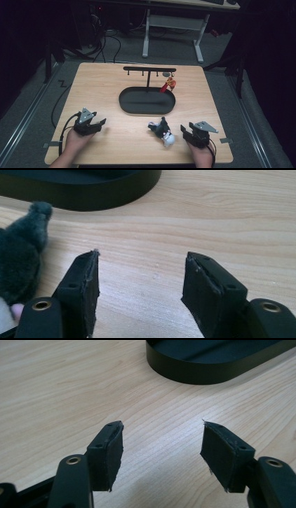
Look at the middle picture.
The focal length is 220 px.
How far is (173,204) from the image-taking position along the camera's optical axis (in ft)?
0.697

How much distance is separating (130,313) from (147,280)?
2.8 cm

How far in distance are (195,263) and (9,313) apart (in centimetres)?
10.0

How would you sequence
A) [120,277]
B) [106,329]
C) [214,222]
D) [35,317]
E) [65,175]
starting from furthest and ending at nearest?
[65,175] → [214,222] → [120,277] → [106,329] → [35,317]

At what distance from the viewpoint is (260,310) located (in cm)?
6.9

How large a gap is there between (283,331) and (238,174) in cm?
22.3

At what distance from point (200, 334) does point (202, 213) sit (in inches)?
4.45

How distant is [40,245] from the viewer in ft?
0.474

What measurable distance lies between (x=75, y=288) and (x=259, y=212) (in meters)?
0.194

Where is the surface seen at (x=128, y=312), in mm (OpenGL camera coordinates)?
(-13, -39, -141)

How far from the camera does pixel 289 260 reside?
175 millimetres

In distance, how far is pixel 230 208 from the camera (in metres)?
0.212

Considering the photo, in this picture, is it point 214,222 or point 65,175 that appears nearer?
point 214,222

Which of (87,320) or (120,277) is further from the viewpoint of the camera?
(120,277)

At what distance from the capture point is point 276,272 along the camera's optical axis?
0.168 m

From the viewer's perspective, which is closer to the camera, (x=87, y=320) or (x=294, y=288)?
(x=87, y=320)

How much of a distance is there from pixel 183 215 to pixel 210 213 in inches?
0.98

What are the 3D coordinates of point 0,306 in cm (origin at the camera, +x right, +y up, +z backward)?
(-7.6, -2.7, -10.2)

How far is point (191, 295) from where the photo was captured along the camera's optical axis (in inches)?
3.87

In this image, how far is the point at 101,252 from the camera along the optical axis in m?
0.171

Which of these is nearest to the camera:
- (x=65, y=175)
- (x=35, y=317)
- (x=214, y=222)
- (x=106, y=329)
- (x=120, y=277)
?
(x=35, y=317)

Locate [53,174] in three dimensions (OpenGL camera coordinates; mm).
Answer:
(-107, 90, -236)

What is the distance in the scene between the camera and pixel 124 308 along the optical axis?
0.143 metres
